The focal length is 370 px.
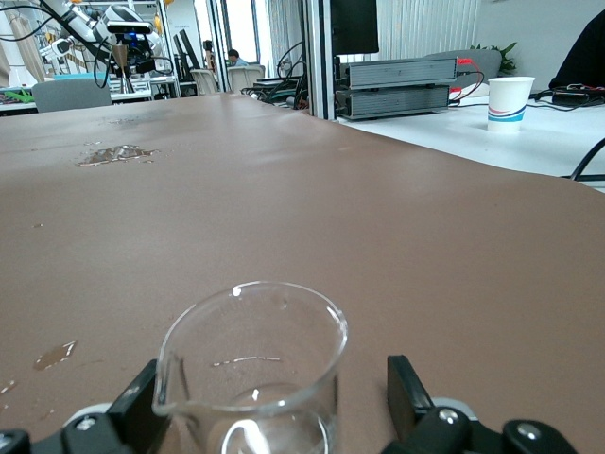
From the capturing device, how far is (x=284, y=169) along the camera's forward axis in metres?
0.469

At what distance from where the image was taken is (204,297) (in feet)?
0.738

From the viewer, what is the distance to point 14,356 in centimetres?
18.8

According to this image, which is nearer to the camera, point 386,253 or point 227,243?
point 386,253

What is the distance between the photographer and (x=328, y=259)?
0.838 feet

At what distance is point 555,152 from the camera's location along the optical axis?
0.493 m

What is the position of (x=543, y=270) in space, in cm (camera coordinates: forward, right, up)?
(22.3, 14.7, -2.6)

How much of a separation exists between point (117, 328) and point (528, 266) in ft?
0.821

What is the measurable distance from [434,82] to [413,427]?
847 mm

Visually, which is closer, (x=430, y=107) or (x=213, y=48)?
(x=430, y=107)

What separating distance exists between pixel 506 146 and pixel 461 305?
0.437m

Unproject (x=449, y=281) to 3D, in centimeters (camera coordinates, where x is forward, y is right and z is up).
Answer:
(22.1, 8.8, -3.2)

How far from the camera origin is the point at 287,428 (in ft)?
0.448

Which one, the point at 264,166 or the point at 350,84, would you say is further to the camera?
the point at 350,84

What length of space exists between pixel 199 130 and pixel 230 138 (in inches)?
5.53

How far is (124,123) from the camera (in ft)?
3.306

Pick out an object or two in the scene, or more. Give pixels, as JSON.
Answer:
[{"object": "clear cup", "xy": [253, 363]}]

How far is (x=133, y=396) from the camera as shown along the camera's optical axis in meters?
0.117
